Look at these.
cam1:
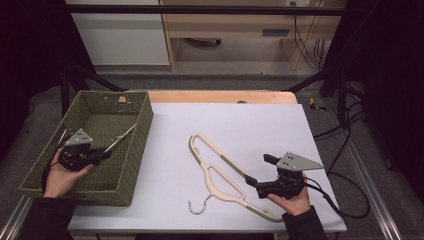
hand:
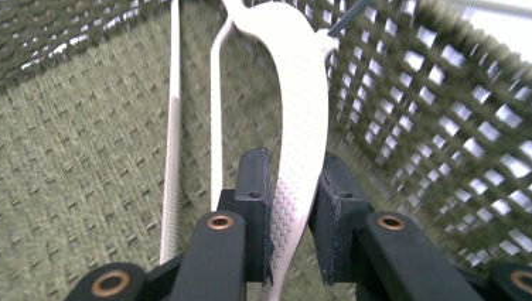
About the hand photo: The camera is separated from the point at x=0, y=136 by 9.0 inches.
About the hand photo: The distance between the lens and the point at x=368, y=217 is 2.9 inches.
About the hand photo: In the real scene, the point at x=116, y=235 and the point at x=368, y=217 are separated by 6.7 inches, point to point.
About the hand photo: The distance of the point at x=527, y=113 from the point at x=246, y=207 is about 3.7 inches.
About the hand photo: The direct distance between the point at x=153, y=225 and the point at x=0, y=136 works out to 5.9 inches.
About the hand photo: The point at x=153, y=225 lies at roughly 7.5 inches from the camera.
